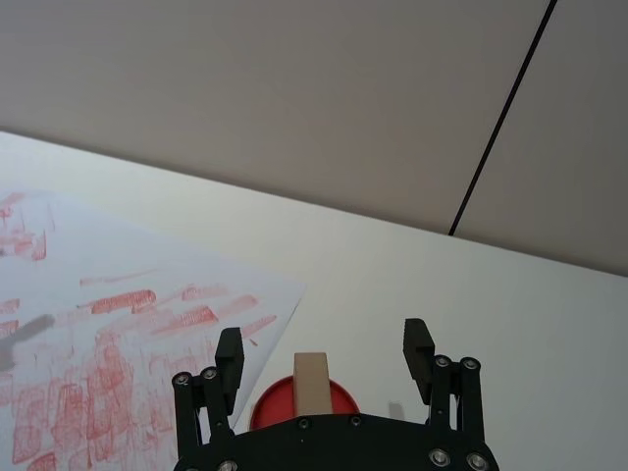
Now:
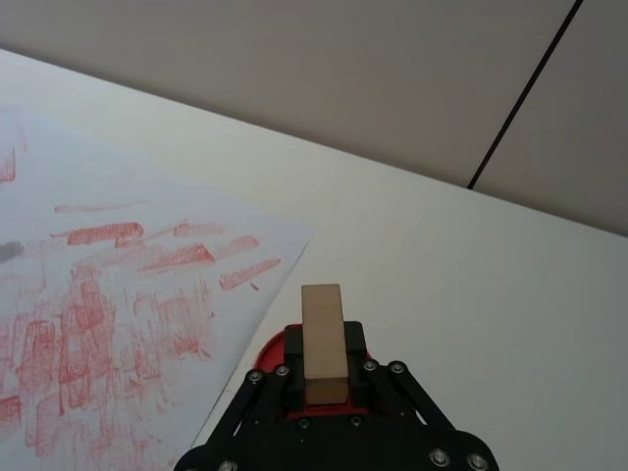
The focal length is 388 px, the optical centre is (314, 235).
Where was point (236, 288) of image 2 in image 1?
hidden
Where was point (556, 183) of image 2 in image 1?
[528, 226]
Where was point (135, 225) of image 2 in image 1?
[149, 292]
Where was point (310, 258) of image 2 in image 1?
[303, 313]
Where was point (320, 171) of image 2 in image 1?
[311, 229]
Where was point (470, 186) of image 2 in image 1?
[451, 233]
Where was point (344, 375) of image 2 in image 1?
hidden
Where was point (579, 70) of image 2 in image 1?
[529, 131]
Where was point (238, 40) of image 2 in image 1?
[234, 119]
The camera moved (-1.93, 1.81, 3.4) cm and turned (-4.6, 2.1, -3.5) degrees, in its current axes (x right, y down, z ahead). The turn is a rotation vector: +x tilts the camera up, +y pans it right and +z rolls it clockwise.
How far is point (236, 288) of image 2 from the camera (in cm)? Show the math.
In image 1: hidden, so can't triangulate
Estimated depth ≈ 23.1 cm
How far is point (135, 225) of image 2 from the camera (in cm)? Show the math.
In image 1: (149, 292)
Lens distortion: small
Without the rotation = (149, 292) rotated by (4.6, -2.1, 3.5) degrees = (131, 251)
Shift in y = 251 - 225 = 26 px
Pixels from centre = 251 - 235 = 16 px
Depth = (focal length × move down - pixels from centre × move ahead) / shift = (388 × 1.81 - 16 × 3.4) / 26 = (702.28 - 54.4) / 26 = 647.88 / 26 = 24.9 cm
